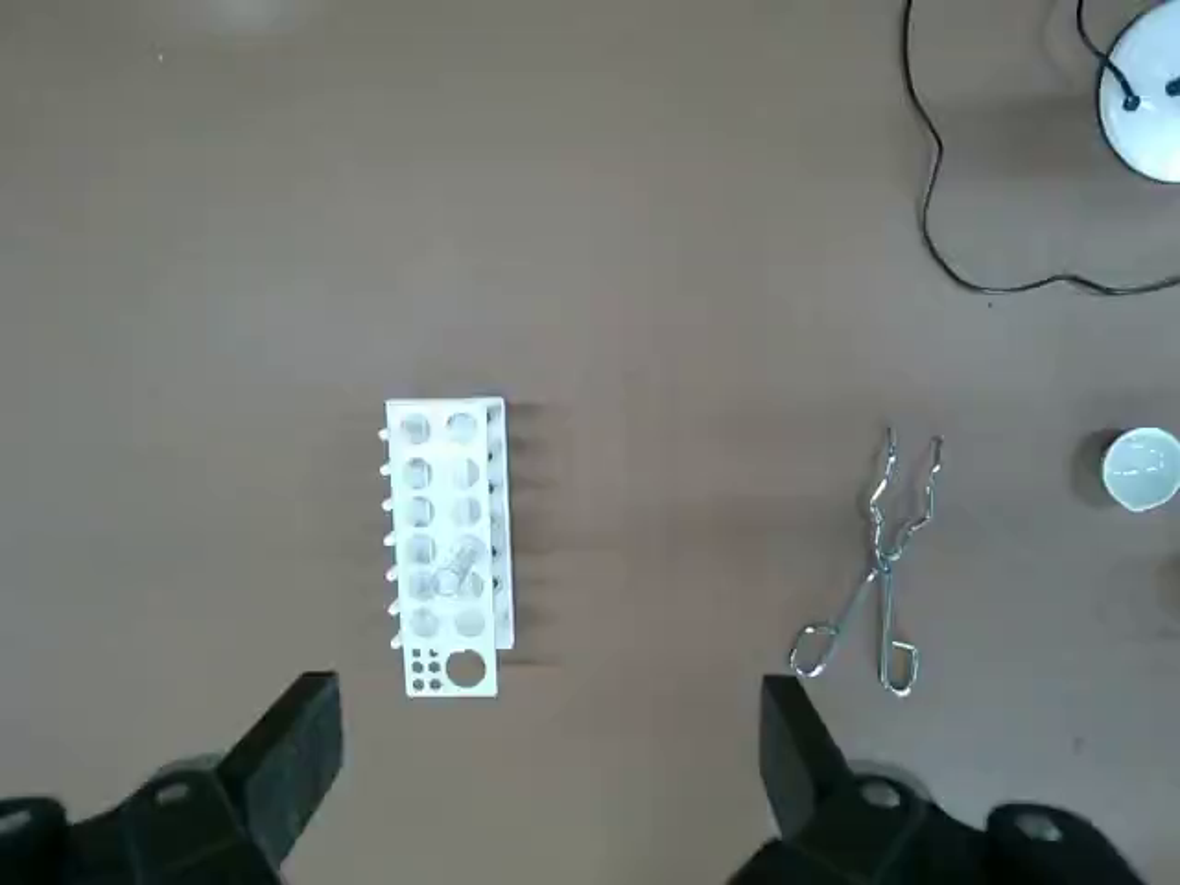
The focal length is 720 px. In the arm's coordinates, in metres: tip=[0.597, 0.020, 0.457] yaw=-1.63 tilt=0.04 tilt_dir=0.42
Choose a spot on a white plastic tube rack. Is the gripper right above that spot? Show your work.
White plastic tube rack: pixel (448, 546)
Going straight down, the gripper lands at: (602, 462)
Offset right in the image ~ -0.111 m
Offset up in the image ~ -0.052 m
Image right, in the arm's axes = (cos(yaw), sin(yaw)) = (cos(-1.63), sin(-1.63)) = (-0.059, -0.998)
Image up, in the arm's axes = (-sin(yaw), cos(yaw)) = (0.998, -0.059)
Move = offset right * image right + offset up * image up = -0.111 * (-0.059, -0.998) + (-0.052) * (0.998, -0.059) = (-0.045, 0.114) m
Target = tip + move = (0.597, 0.020) + (-0.045, 0.114) = (0.552, 0.134) m
Distance to move = sqrt((-0.045)**2 + 0.114**2) = 0.123 m
Lined up (within 0.02 m)? 0.123 >= 0.02, so no
